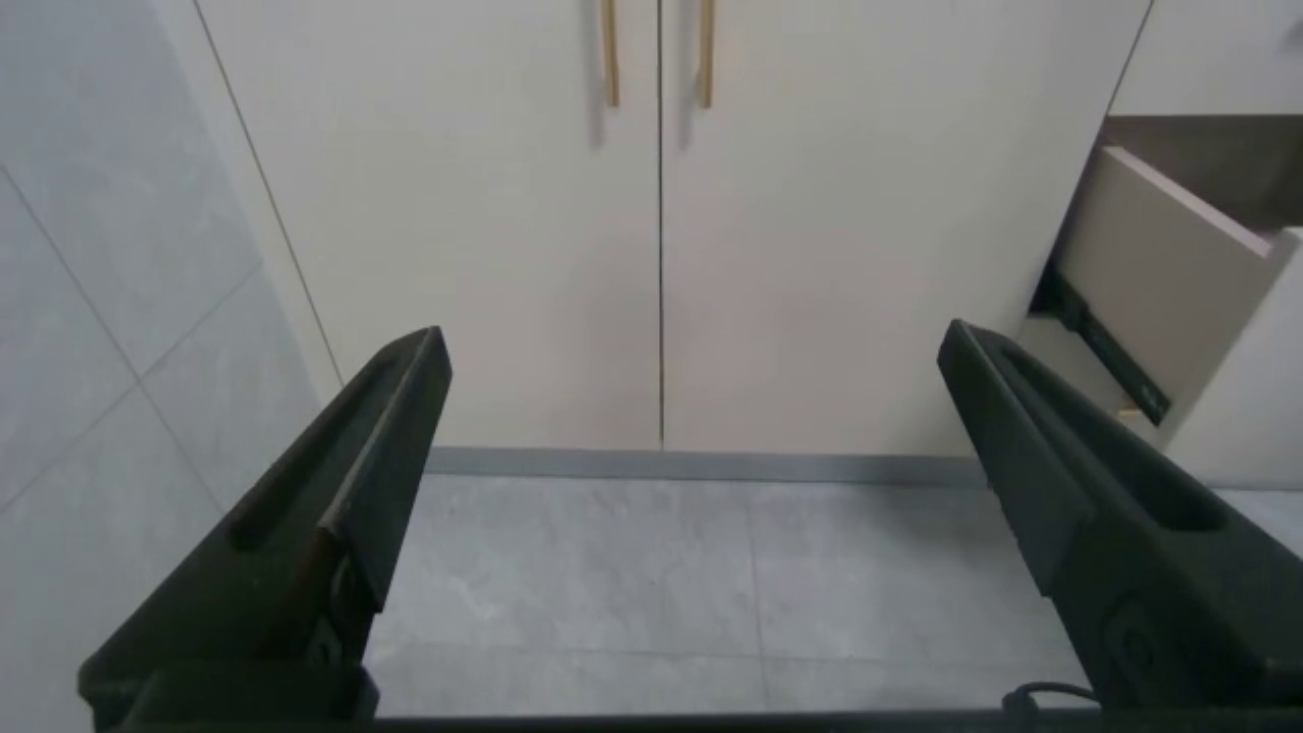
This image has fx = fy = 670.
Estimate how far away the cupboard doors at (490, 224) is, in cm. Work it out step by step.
Physical size ≈ 39.5 cm
Opposite edges: (284, 224), (658, 224)
Size in the image = 658 - 284 = 374 px
Distance from the camera = focal length × physical size / size in the image = 670 × 39.5 / 374 = 70.8 cm
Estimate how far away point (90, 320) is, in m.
0.508
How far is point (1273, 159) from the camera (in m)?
0.639
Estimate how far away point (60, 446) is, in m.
0.484
